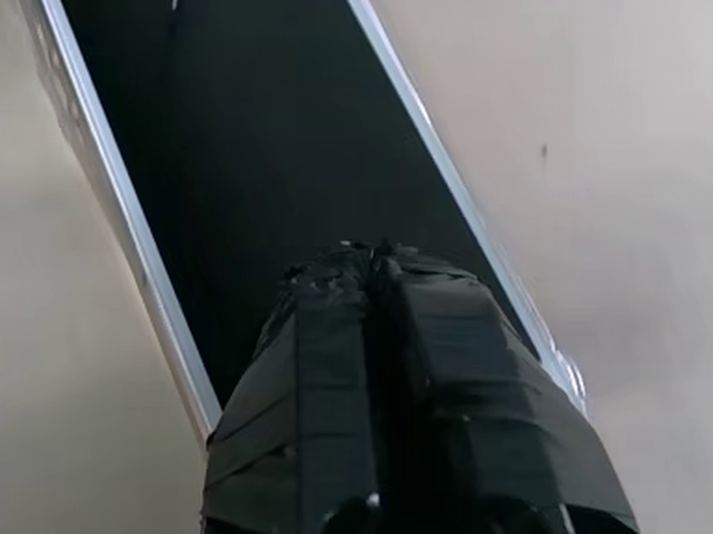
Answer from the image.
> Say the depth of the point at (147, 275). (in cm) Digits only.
11.2
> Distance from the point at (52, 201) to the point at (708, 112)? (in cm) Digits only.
13.4
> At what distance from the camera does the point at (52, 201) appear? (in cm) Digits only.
11.5
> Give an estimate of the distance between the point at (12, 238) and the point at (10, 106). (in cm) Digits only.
2.3
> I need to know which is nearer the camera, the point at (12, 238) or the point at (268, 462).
point at (268, 462)
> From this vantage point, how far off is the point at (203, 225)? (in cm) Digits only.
11.6
